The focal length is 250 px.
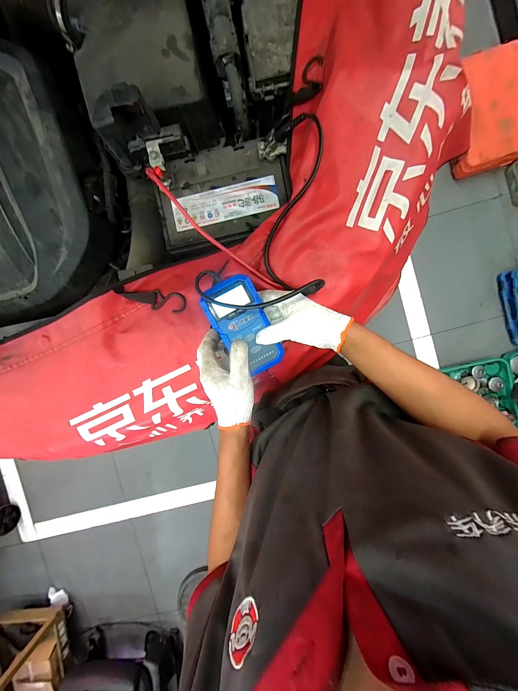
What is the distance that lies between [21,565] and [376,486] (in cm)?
251.7

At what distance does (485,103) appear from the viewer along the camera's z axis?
4.165 ft

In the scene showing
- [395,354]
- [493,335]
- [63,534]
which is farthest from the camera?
[63,534]

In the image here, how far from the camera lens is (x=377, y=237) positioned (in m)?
0.388

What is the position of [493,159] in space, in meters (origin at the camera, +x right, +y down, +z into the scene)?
(1.161, -0.921, 1.218)

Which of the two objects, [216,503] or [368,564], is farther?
[216,503]

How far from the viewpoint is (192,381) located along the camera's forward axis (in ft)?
1.449

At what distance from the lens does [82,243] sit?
0.525 metres

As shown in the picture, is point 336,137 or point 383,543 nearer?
point 383,543

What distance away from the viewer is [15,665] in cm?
133.5

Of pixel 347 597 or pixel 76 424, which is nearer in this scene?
pixel 347 597

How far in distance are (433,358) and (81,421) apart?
1.557m

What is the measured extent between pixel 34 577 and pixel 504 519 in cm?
261.1

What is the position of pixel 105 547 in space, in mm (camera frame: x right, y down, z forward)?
(-1055, 1390, 1697)

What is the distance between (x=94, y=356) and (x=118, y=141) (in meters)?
0.417

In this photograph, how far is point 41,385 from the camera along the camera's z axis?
1.456 ft

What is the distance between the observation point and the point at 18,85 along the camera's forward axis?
1.546ft

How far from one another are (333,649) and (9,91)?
900 millimetres

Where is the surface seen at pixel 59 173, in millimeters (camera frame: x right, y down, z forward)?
(-395, -341, 489)

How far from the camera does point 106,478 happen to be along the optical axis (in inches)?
60.43

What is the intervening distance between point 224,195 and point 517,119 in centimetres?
172.9

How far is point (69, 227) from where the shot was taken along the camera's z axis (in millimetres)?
526

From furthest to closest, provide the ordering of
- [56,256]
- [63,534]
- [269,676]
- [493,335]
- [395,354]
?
[63,534] → [493,335] → [56,256] → [395,354] → [269,676]
